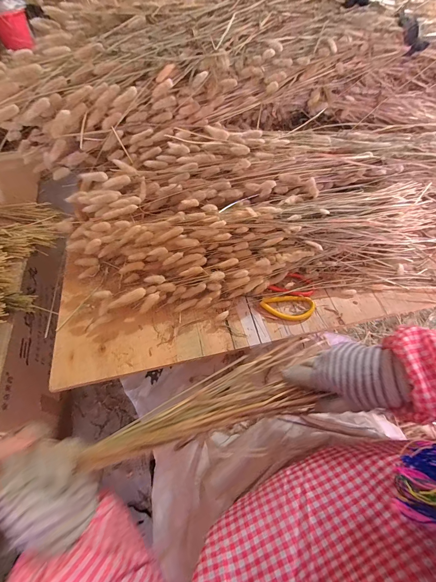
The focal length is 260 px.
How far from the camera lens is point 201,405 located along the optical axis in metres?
0.321

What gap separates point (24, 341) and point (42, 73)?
2.242 ft

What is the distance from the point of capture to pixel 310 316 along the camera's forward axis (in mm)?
479

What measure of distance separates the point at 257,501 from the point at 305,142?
59.6 cm

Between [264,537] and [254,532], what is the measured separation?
0.011 metres

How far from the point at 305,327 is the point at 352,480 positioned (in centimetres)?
24.5

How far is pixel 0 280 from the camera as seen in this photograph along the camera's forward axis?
18.50 inches

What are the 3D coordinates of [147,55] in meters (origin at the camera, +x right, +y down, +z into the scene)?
(-0.142, -0.473, 0.529)

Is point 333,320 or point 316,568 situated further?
point 333,320

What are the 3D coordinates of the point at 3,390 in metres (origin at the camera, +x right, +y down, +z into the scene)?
(-0.533, 0.246, 0.654)

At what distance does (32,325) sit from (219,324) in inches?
27.73

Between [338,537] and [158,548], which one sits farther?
[158,548]

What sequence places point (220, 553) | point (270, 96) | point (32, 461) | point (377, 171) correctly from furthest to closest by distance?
point (270, 96), point (377, 171), point (32, 461), point (220, 553)

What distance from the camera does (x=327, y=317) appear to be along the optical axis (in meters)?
0.477

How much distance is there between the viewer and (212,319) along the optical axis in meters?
0.478

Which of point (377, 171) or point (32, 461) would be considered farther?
point (377, 171)

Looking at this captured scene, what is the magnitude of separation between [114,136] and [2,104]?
0.237 metres

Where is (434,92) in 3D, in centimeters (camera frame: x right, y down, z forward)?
(58.4, -53.5, 70.9)

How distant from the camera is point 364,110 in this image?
0.659m

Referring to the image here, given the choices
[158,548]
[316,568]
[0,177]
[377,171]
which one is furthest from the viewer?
[0,177]

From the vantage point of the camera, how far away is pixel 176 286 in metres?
0.471

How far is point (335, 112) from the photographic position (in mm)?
668

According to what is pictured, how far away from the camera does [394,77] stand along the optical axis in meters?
0.689
